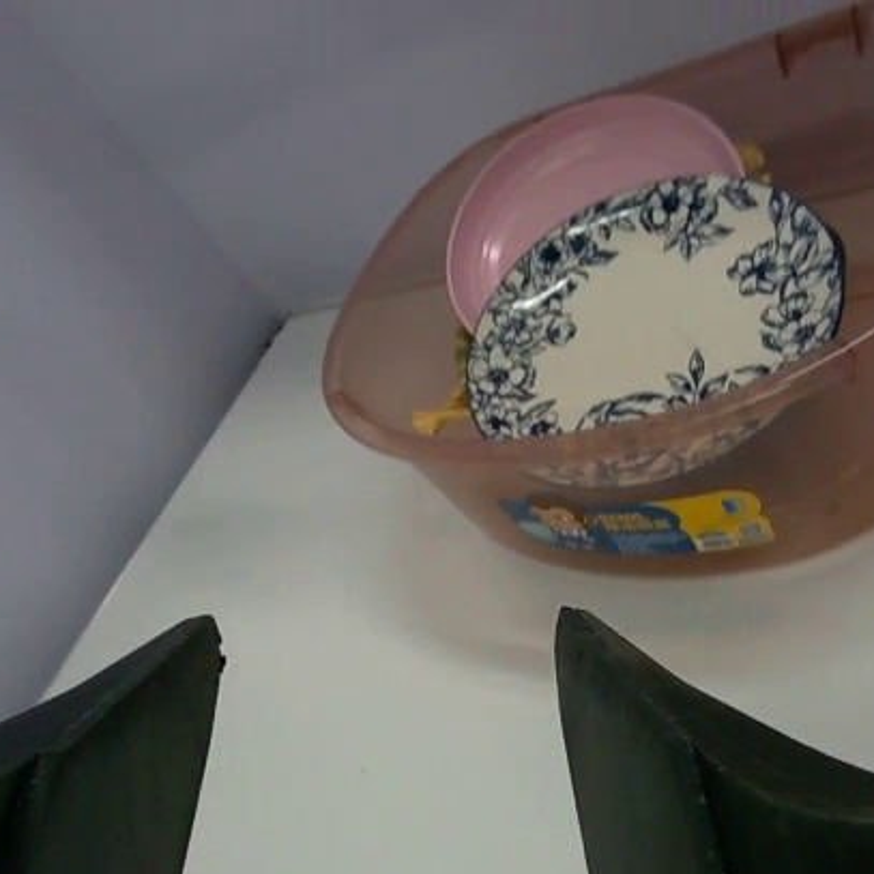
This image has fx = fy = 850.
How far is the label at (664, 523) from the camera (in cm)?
47.0
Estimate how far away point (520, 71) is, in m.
0.69
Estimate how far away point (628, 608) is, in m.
0.51
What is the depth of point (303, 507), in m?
0.76
